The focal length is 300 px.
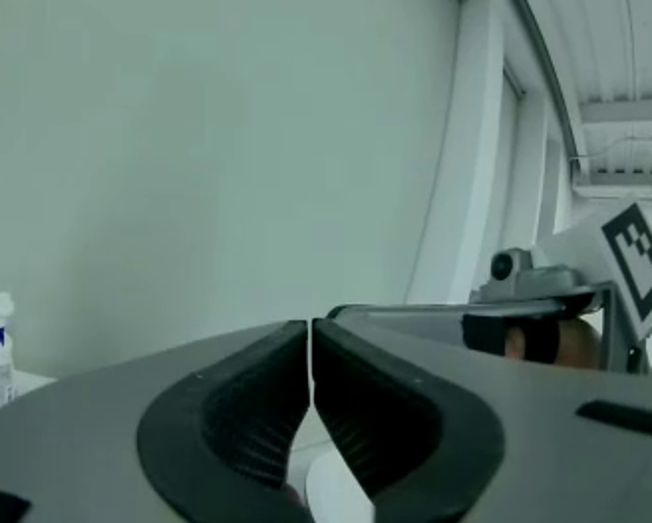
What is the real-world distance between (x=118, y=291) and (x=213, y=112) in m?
0.39

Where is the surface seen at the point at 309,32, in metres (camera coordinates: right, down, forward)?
(-0.037, -0.558, 0.596)

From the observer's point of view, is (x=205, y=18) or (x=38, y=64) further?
(x=205, y=18)

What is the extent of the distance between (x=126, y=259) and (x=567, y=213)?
11.864ft

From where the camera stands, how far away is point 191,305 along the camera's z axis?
59.3 cm

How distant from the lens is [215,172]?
1.816 feet

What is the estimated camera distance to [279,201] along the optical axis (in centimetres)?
66.5

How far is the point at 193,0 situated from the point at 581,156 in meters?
3.40

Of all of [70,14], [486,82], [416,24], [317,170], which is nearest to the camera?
[70,14]

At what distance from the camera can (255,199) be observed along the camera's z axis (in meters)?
0.63

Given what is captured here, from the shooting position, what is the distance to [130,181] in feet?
1.50

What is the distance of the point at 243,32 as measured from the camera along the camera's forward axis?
50.1 cm

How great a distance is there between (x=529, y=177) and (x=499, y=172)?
269mm

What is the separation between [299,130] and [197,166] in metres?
0.26

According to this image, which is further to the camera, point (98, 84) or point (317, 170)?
point (317, 170)

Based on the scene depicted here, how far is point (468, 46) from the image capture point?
100.6 cm

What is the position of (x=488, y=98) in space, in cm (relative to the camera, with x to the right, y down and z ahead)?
(65.5, -60.7, 98.5)

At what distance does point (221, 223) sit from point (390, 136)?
0.58 m

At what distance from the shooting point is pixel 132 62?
39.2 cm

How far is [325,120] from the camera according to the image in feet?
2.27

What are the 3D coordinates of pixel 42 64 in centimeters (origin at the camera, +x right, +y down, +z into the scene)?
(-47.3, -29.4, 30.0)

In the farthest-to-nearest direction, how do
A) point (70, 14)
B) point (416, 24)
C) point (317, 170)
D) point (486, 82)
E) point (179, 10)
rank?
point (486, 82)
point (416, 24)
point (317, 170)
point (179, 10)
point (70, 14)
